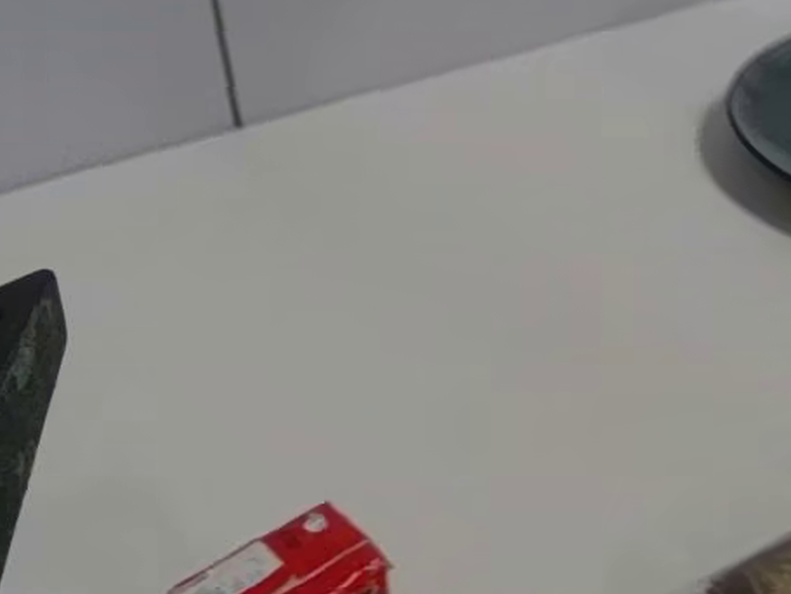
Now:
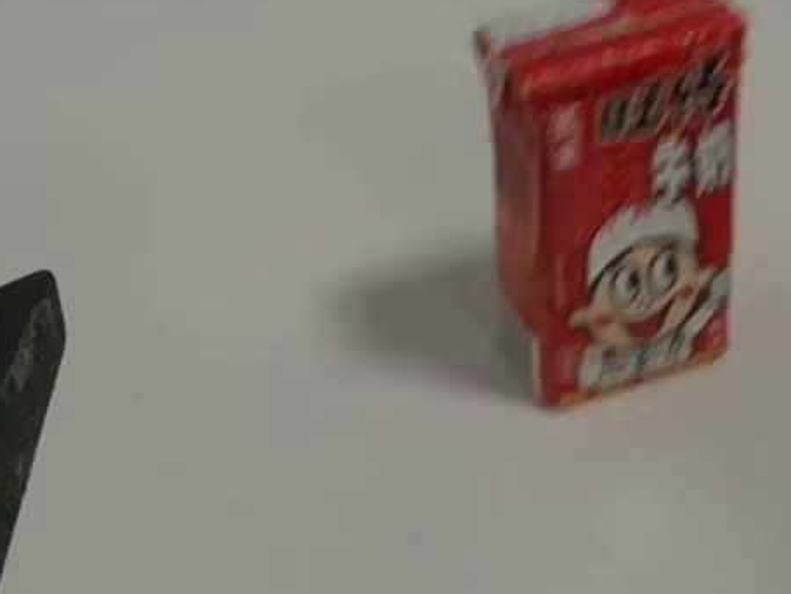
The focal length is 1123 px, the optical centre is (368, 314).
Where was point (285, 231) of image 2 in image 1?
out of view
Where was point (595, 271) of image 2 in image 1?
out of view
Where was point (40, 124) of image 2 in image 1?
out of view
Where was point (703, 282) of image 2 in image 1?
out of view
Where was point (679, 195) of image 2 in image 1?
out of view
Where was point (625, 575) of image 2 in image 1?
out of view
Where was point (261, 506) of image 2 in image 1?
out of view
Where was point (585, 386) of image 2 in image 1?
out of view
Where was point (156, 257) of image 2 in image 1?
out of view
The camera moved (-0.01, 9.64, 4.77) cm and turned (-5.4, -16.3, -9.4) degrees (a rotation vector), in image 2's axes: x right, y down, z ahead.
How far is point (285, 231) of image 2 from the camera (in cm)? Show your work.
In image 1: out of view, so can't triangulate
Depth by eye ≈ 33.1 cm
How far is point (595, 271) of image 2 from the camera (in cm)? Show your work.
In image 1: out of view, so can't triangulate
Depth by eye ≈ 23.6 cm
